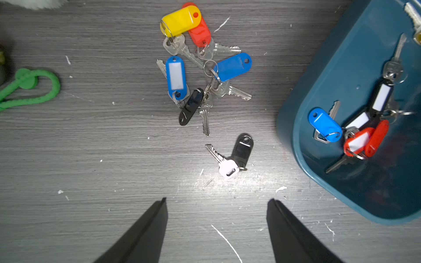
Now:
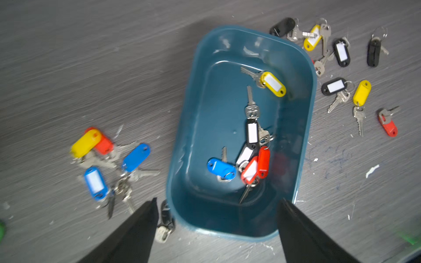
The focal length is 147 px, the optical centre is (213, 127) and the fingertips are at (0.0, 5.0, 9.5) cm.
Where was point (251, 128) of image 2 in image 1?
[383, 91]
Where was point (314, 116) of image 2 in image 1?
out of view
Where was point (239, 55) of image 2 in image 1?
out of view
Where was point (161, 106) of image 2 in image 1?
[284, 14]
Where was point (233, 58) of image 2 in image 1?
out of view
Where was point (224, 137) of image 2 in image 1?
[345, 88]
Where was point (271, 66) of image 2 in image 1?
out of view
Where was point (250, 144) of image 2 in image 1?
[372, 111]
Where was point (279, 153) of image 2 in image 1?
[401, 135]
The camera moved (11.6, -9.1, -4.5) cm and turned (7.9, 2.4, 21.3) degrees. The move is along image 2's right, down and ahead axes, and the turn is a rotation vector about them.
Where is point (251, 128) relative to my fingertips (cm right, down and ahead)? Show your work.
Match in image 1: (383, 91)
Lens distortion: small
Without the rotation = (383, 91) rotated by (-7.9, -2.4, -21.3) degrees = (343, 60)
Shift in x = 343 - 251 = 92 px
Pixels from centre = 343 - 213 = 130 px
Depth = (focal length * move right - pixels from centre * move ahead) / shift = (147 * 11.6 - 130 * (-4.5)) / 92 = (1705.2 - (-585)) / 92 = 2290.2 / 92 = 24.9 cm
Right of the camera = (x - centre x) * depth / focal length = (251 - 213) * 24.9 / 147 = 6.4 cm
Down from the camera = (y - centre y) * depth / focal length = (128 - 127) * 24.9 / 147 = 0.2 cm
From the fingertips = (right, down, depth) - fingertips = (6.4, 0.2, 24.9) - (0.0, 5.0, 9.5) = (6.4, -4.8, 15.4) cm
Between the fingers? no
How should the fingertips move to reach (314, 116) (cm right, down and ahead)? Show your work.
Match in image 1: out of view, so can't triangulate
Estimated depth ~ 26.3 cm
Right of the camera ~ 18.1 cm
Down from the camera ~ -1.7 cm
From the fingertips = (right, down, depth) - fingertips = (18.1, -1.7, 26.3) - (0.0, 5.0, 9.5) = (18.1, -6.7, 16.8) cm
Between the fingers? no
